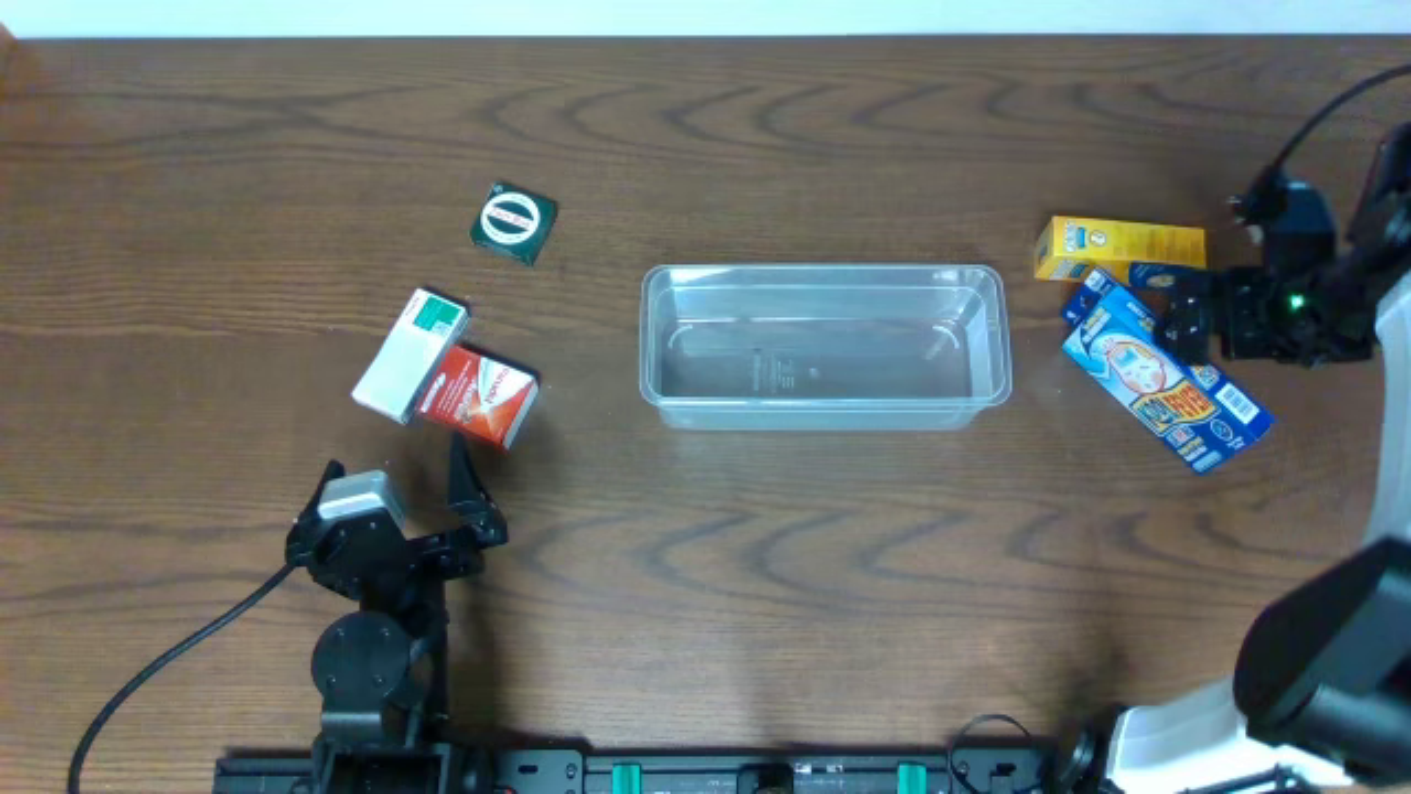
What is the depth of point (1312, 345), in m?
0.669
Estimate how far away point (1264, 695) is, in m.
0.474
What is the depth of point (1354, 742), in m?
0.457
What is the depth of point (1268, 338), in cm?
69.3
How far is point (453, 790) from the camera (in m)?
0.656
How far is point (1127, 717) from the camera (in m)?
0.680
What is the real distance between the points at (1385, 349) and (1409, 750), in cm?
20.5
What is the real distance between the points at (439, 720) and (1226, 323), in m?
0.603
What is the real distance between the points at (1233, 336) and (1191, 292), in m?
0.043
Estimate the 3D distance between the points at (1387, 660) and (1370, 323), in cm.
26.0
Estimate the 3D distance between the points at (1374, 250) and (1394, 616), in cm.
22.8
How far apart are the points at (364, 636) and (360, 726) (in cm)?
5.1
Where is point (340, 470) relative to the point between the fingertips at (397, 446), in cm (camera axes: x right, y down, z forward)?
-4.4, 1.8, 0.2
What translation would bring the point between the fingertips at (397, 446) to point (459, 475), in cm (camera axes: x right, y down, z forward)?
5.7, 1.8, -4.3
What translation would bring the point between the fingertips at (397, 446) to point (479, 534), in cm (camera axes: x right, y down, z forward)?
6.7, 6.3, -2.7
